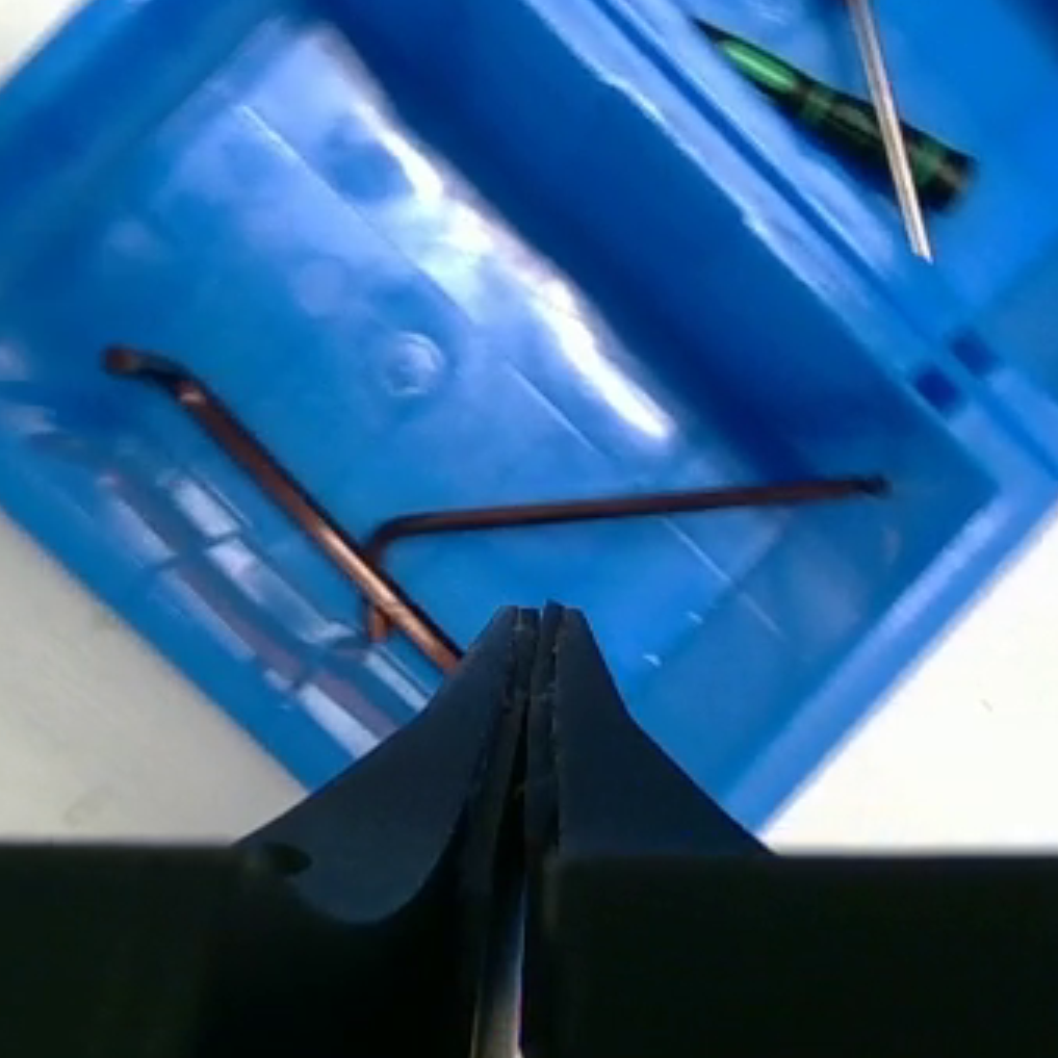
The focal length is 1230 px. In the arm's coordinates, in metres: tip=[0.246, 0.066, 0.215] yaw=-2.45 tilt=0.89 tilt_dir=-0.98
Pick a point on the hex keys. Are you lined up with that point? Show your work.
Hex keys: pixel (269, 482)
Spot straight below the gripper: (482, 553)
Offset right in the picture ≈ -0.059 m
Offset up in the picture ≈ 0.020 m
Picture right, in the arm's axes = (cos(yaw), sin(yaw)) = (cos(-2.45), sin(-2.45)) = (-0.770, -0.638)
Picture up, in the arm's axes = (-sin(yaw), cos(yaw)) = (0.638, -0.770)
Move = offset right · picture right + offset up · picture up = -0.059 · (-0.770, -0.638) + 0.020 · (0.638, -0.770) = (0.058, 0.022) m
New position = tip + move = (0.246, 0.066) + (0.058, 0.022) = (0.304, 0.088) m
Length of the move = √(0.058² + 0.022²) = 0.062 m
Lined up (within 0.02 m)? 0.062 ≥ 0.02, so no
